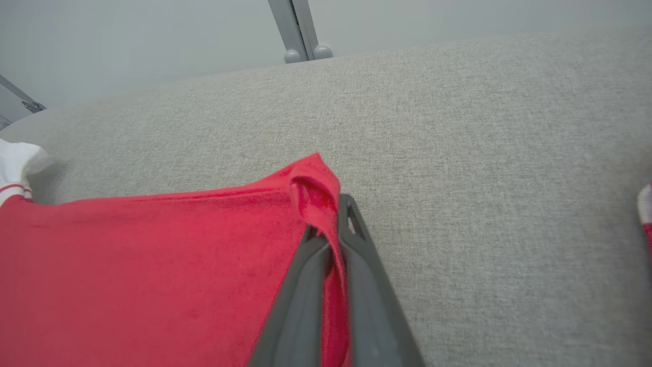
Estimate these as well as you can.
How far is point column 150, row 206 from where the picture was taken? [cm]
17.5

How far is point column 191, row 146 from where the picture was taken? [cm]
21.8

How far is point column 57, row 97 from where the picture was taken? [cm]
79.2

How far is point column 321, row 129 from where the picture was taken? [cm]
19.6

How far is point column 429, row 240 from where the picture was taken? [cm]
13.1

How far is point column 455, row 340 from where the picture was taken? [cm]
10.6

